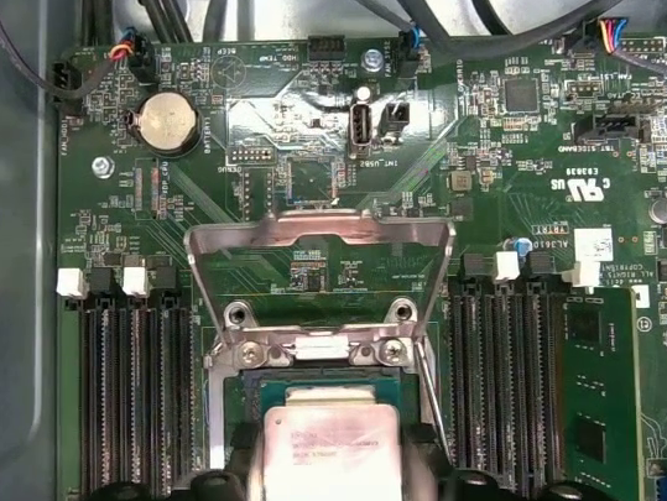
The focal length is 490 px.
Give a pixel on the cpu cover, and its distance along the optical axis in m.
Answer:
[322,226], 0.171 m

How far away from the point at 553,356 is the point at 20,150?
18.4 centimetres

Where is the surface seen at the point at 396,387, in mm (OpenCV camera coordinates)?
(20, 44, 160)

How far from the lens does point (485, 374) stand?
165 mm

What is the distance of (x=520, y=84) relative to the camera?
17.4cm

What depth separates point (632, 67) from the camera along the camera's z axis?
0.177 m

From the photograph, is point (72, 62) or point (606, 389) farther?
point (72, 62)

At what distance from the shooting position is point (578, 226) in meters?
0.173

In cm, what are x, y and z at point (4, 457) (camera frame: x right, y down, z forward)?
(-9.6, 6.0, 13.6)

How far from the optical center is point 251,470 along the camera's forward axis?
124mm

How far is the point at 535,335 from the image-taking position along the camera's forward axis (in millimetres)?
165

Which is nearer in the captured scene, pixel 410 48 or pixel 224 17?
pixel 410 48

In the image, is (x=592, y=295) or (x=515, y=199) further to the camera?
(x=515, y=199)

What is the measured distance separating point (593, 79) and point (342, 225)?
4.03 inches

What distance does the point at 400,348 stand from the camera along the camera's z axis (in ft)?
0.537

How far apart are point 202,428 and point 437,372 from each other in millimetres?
80

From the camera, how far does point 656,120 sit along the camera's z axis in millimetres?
176

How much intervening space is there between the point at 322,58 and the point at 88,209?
0.097m
